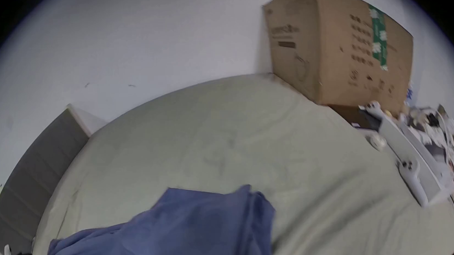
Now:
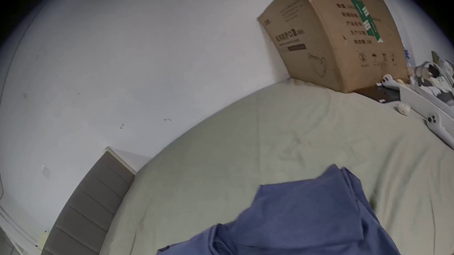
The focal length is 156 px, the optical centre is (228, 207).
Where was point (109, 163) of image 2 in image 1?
[66, 122]
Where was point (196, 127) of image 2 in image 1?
[157, 99]
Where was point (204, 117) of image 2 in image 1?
[169, 91]
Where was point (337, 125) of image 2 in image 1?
[286, 136]
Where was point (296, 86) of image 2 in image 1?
[271, 82]
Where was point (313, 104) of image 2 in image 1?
[275, 106]
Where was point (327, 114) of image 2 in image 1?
[281, 121]
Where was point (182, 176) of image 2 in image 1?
[119, 153]
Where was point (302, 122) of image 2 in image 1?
[250, 123]
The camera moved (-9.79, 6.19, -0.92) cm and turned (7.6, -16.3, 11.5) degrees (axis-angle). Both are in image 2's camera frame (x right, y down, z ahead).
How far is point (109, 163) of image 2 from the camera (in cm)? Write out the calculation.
Same point in image 1: (66, 122)
Lens distortion: too large to triangulate
Estimated depth ≈ 100.6 cm
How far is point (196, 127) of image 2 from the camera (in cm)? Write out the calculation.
Same point in image 1: (157, 99)
Lens distortion: too large to triangulate
Estimated depth ≈ 96.1 cm
